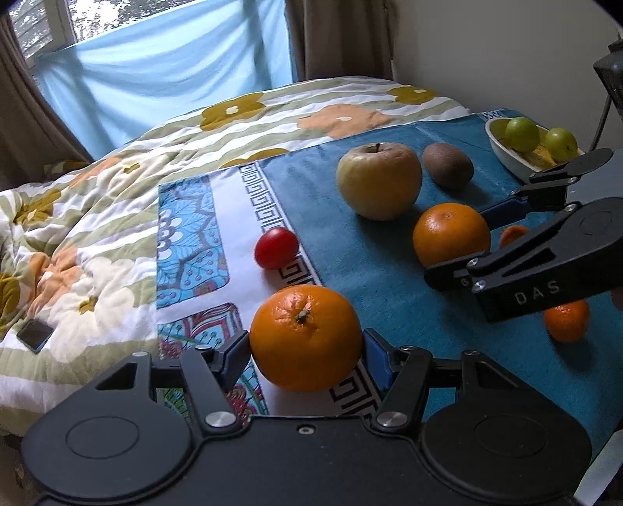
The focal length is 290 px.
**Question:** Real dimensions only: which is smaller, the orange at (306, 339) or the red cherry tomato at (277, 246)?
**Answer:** red cherry tomato

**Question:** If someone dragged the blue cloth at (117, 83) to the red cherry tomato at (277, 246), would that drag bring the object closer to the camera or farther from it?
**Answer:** closer

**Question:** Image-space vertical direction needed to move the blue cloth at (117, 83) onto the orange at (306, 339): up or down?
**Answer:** down

